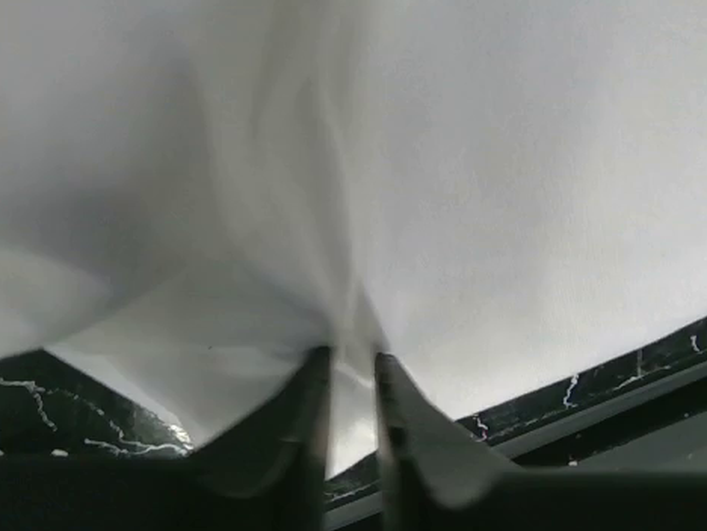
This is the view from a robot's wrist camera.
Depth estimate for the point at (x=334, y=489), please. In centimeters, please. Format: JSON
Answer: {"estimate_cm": 6.6}
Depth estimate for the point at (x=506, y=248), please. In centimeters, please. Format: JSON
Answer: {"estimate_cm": 14.7}
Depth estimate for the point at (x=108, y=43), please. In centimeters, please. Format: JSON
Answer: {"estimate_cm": 10.2}
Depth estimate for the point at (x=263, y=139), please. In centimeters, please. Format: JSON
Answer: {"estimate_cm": 11.7}
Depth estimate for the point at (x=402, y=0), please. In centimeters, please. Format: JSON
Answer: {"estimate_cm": 10.9}
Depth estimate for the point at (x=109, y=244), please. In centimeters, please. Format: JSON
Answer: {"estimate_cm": 12.3}
